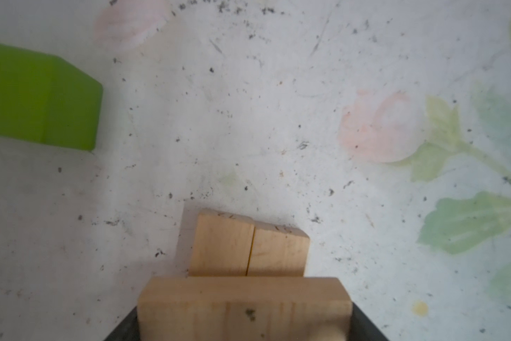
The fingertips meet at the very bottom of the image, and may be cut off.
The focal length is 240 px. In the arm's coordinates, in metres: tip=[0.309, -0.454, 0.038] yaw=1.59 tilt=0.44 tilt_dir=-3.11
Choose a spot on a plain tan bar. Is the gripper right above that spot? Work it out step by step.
Plain tan bar: at (245, 331)
Going straight down, the gripper lands at: (243, 320)
Gap right in the picture ≈ 0.000 m
Gap up in the picture ≈ 0.003 m
Picture right, in the arm's axes = (cos(yaw), sin(yaw)) = (cos(1.59), sin(1.59)) = (-0.019, 1.000)
Picture up, in the arm's axes = (-sin(yaw), cos(yaw)) = (-1.000, -0.019)
Move = gap right × picture right + gap up × picture up = 0.000 × (-0.019, 1.000) + 0.003 × (-1.000, -0.019) = (-0.003, 0.000) m
New position = tip + move = (0.309, -0.454) + (-0.003, 0.000) = (0.306, -0.454) m
Length of the move = √((-0.003)² + 0.000²) = 0.003 m
Lined up (within 0.02 m)? 0.003 < 0.02, so yes
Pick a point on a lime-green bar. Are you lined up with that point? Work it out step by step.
Lime-green bar: at (8, 90)
Going straight down, the gripper lands at: (243, 320)
Gap right in the picture ≈ -0.079 m
Gap up in the picture ≈ 0.082 m
Picture right, in the arm's axes = (cos(yaw), sin(yaw)) = (cos(1.59), sin(1.59)) = (-0.019, 1.000)
Picture up, in the arm's axes = (-sin(yaw), cos(yaw)) = (-1.000, -0.019)
Move = gap right × picture right + gap up × picture up = -0.079 × (-0.019, 1.000) + 0.082 × (-1.000, -0.019) = (-0.080, -0.081) m
New position = tip + move = (0.309, -0.454) + (-0.080, -0.081) = (0.229, -0.535) m
Length of the move = √((-0.080)² + (-0.081)²) = 0.114 m
Lined up (within 0.02 m)? 0.114 ≥ 0.02, so no
